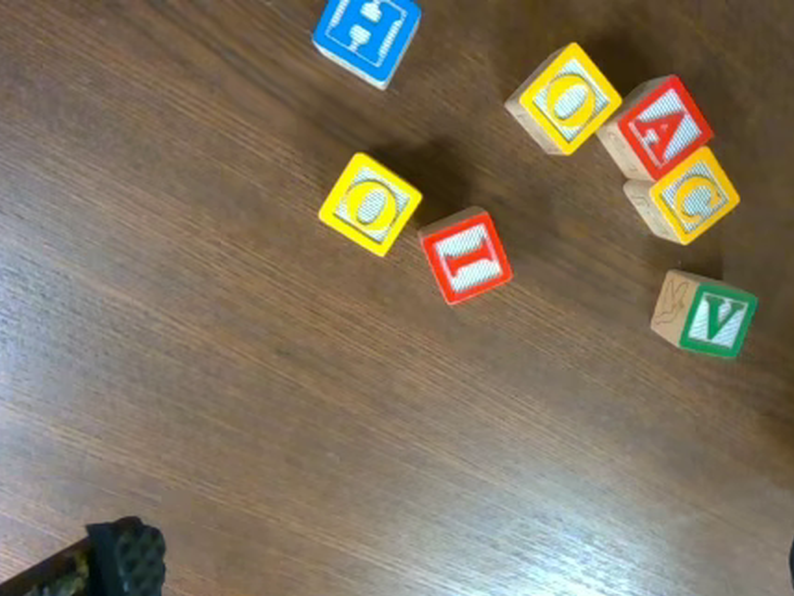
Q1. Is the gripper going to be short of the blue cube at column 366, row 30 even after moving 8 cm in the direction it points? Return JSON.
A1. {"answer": true}

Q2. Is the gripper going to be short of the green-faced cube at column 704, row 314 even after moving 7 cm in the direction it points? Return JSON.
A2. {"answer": true}

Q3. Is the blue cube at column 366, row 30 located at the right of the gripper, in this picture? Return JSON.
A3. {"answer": false}

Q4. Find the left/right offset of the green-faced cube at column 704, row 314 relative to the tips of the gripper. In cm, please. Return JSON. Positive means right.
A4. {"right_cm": 10.7}

